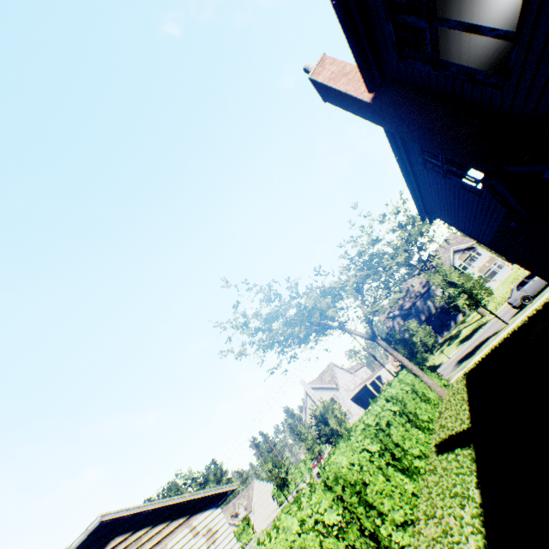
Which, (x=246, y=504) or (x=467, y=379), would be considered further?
(x=246, y=504)

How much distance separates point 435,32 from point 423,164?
5426 mm

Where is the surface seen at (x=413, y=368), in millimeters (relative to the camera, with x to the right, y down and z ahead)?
(8911, 6042, 17656)

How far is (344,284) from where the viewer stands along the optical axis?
2070cm

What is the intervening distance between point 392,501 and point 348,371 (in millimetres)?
58551

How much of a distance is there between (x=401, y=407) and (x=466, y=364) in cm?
1388

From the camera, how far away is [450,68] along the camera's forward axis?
464 cm

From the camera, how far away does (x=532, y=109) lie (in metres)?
4.21

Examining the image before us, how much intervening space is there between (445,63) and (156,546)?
59.3 ft

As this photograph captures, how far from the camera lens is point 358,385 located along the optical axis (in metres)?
55.3

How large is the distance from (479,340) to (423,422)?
66.9 ft

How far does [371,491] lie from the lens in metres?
7.18

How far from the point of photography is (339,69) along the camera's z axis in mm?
6520

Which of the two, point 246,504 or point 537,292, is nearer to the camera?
point 537,292

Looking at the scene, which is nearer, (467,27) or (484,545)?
(467,27)

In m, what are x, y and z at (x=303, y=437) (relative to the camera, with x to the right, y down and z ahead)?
(4.37, 24.74, 41.78)

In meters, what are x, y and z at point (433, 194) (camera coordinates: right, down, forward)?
(6.47, -3.26, 11.16)

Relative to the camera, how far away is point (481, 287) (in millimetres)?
23031

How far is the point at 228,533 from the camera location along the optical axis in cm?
1324

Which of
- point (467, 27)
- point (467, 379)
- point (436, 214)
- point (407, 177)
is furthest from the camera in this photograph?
point (467, 379)

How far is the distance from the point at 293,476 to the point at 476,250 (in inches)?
2570

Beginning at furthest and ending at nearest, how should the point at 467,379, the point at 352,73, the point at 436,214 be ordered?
the point at 467,379 → the point at 436,214 → the point at 352,73

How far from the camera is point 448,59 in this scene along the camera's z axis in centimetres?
694
